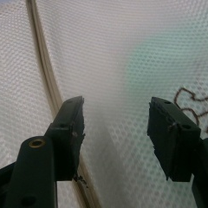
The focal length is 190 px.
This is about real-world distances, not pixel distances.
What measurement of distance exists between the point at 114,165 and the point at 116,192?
18mm

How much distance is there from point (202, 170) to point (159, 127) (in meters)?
0.028

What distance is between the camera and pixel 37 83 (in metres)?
0.167

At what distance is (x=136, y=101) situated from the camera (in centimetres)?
15.4

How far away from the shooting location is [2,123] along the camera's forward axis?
0.496 ft

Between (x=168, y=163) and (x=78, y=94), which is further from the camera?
(x=78, y=94)

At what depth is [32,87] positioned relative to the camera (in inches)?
6.51

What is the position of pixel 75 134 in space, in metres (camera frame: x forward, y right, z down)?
(0.081, -0.013, 0.013)

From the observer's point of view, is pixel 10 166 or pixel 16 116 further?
pixel 16 116

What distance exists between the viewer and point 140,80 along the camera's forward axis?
165 mm

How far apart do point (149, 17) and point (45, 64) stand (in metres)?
0.117

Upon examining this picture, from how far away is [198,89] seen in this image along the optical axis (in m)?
0.152

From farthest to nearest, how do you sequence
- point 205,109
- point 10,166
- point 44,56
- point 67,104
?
point 44,56 > point 205,109 > point 67,104 > point 10,166

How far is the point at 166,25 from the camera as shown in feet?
0.621

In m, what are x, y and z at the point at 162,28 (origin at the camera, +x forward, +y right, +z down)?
(0.188, 0.058, -0.074)

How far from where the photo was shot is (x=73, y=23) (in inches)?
7.76
